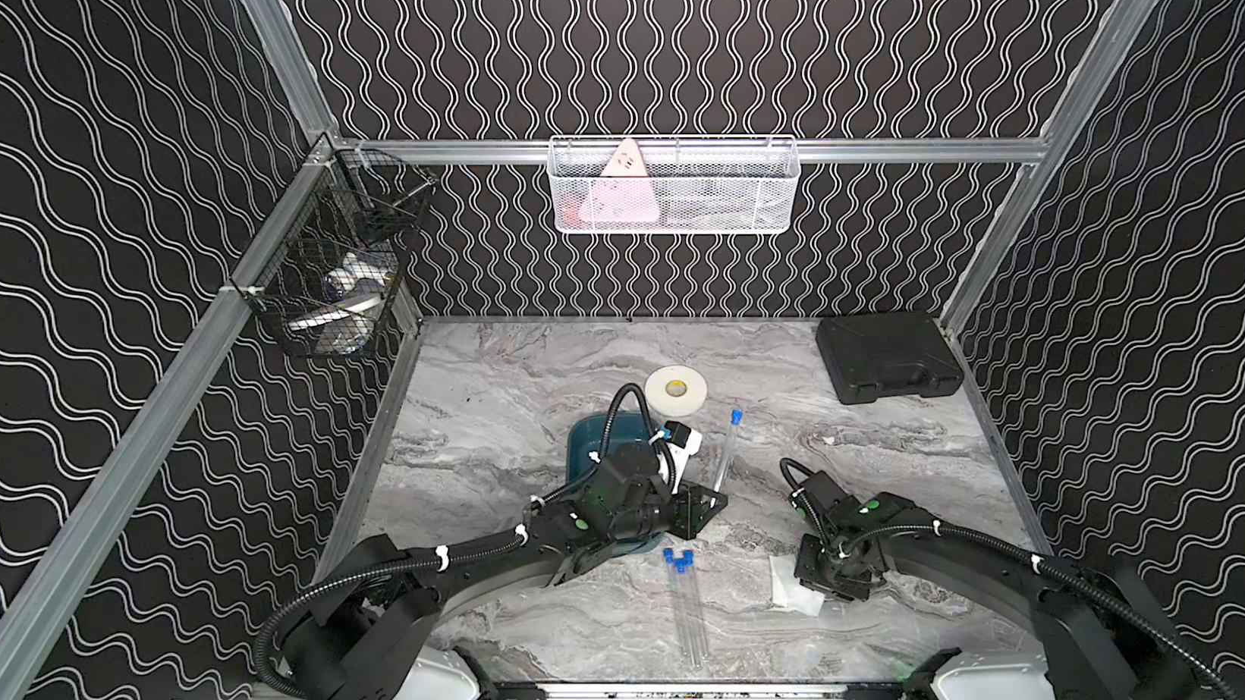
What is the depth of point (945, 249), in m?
1.133
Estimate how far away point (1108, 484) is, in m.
0.819
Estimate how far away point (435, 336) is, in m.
1.218
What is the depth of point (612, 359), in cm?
116.6
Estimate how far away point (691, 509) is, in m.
0.712
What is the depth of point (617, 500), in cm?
64.5
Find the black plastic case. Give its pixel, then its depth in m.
(870, 356), 1.110 m
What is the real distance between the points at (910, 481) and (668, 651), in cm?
51.2
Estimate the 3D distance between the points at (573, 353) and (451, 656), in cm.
65.1
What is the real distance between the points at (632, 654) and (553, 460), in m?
0.352
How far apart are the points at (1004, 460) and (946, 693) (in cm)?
58.7
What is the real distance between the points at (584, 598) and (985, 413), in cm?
86.6
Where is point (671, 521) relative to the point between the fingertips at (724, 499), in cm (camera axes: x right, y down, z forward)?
-7.7, 1.1, -8.2
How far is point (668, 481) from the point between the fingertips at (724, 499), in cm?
13.8
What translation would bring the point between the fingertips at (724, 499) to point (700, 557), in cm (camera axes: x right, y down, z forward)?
-2.5, 11.4, 9.7
